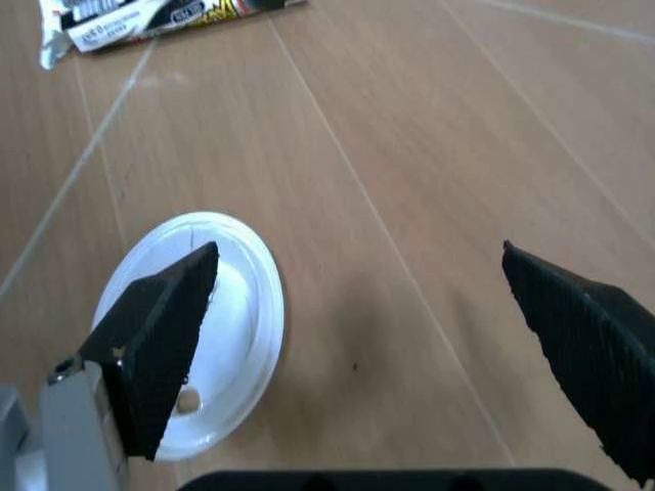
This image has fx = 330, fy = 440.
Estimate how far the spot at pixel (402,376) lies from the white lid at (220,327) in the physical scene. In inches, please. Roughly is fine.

The direct distance between the white lid at (220,327) and the spot at pixel (402,376) works out to 4 inches.

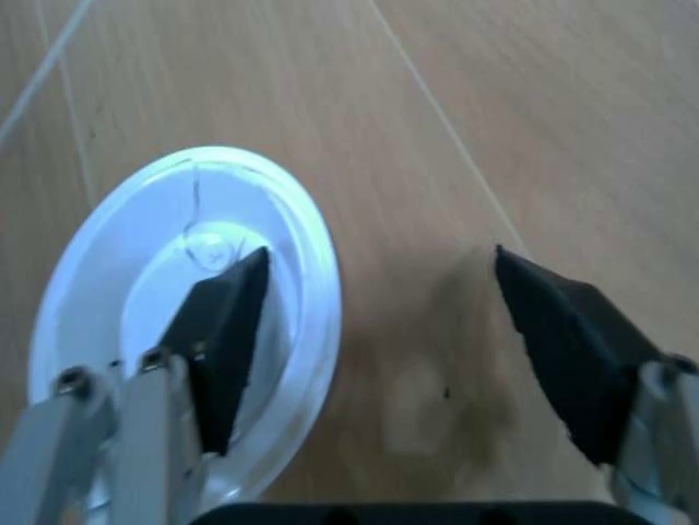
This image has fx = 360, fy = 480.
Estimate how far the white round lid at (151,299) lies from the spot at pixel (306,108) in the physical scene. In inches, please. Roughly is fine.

The direct distance between the spot at pixel (306,108) and the white round lid at (151,299) works out to 4 inches.

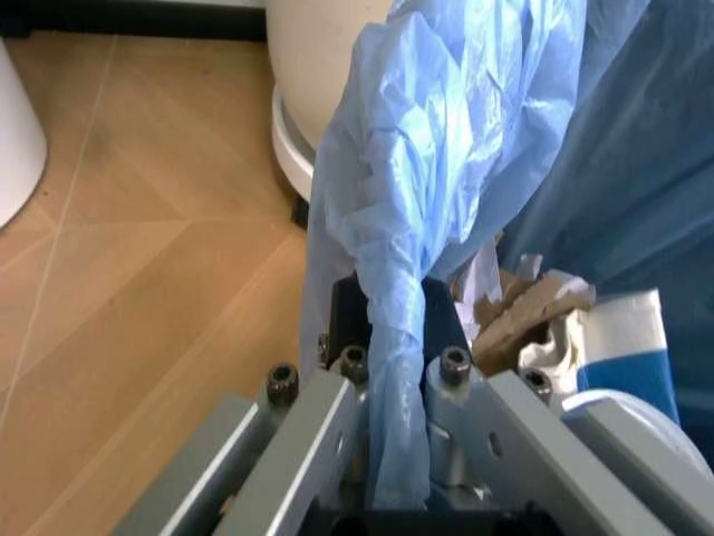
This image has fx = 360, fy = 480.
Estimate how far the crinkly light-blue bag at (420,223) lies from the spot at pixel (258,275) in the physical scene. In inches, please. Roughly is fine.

The direct distance between the spot at pixel (258,275) and the crinkly light-blue bag at (420,223) works out to 21 inches.

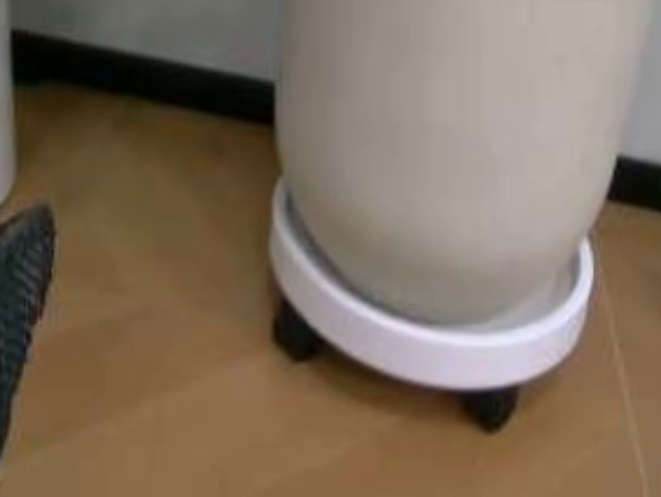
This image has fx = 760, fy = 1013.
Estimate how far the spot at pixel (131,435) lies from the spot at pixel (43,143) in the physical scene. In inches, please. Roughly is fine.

The direct distance between the spot at pixel (43,143) and the spot at pixel (131,435) works out to 21 inches.

